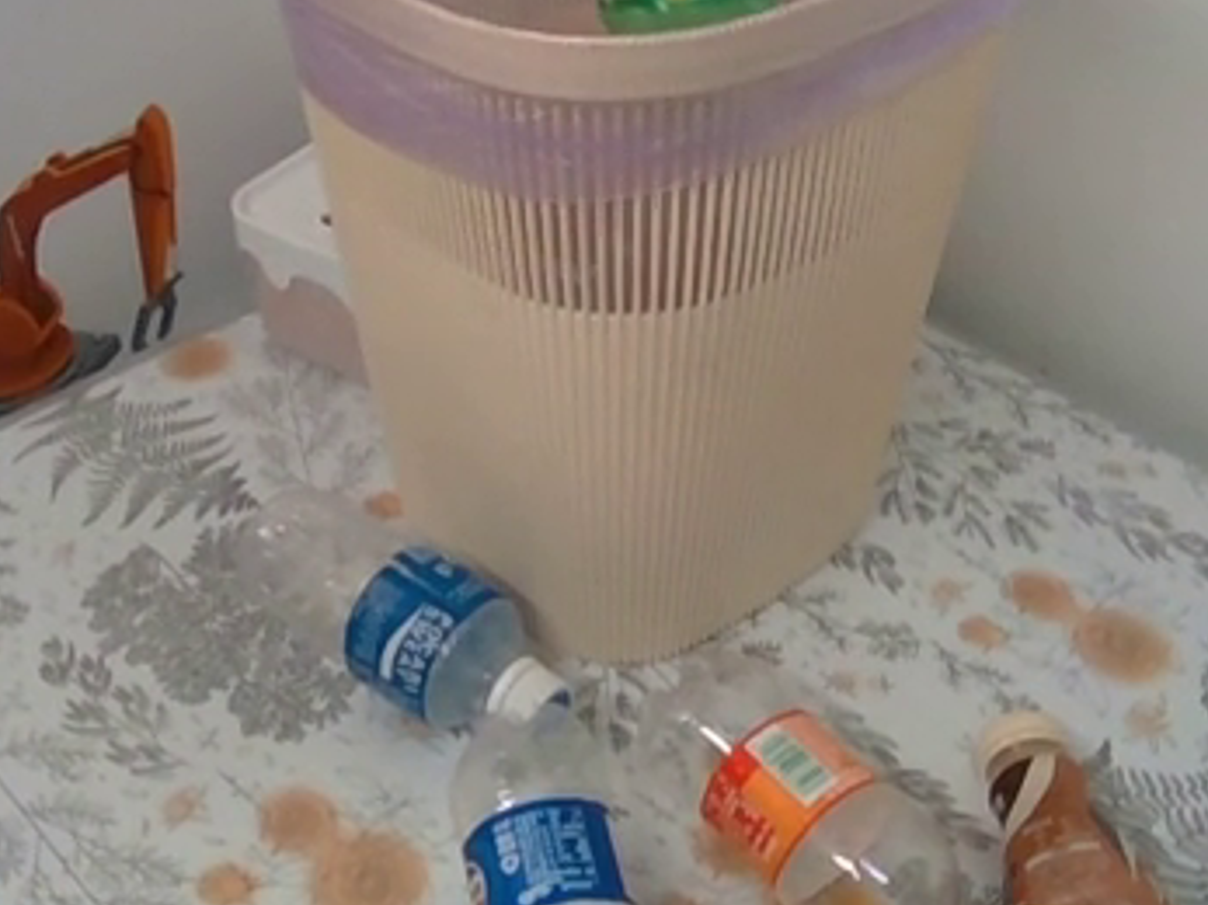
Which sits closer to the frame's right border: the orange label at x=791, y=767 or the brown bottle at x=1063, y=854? the brown bottle
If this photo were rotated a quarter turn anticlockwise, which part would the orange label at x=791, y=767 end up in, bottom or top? top
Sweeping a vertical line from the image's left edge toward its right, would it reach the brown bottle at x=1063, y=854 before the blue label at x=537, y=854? no
